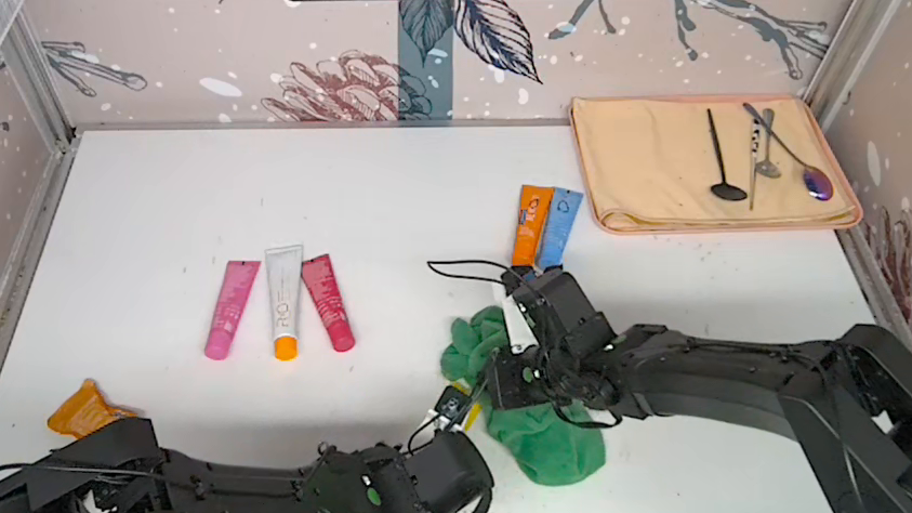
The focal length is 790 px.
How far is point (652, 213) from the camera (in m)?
1.112
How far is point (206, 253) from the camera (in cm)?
107.8
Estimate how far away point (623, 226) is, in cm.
109.6
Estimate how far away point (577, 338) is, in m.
0.749
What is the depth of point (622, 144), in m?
1.195
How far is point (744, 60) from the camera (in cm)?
122.8
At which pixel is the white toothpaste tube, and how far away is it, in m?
(283, 263), 1.057 m
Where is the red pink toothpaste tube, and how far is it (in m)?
(318, 272), 1.051 m
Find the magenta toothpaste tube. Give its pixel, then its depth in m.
(241, 275), 1.055 m
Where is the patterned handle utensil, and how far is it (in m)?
(757, 123), 1.229 m
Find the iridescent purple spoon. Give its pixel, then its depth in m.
(819, 186), 1.140 m
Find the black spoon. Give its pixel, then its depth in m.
(727, 191), 1.143 m
